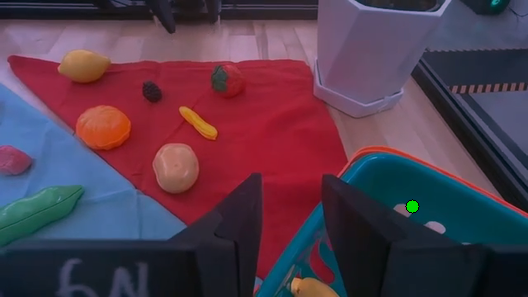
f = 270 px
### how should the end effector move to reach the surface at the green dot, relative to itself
right: 112 millimeters, down: 66 millimeters and forward: 92 millimeters

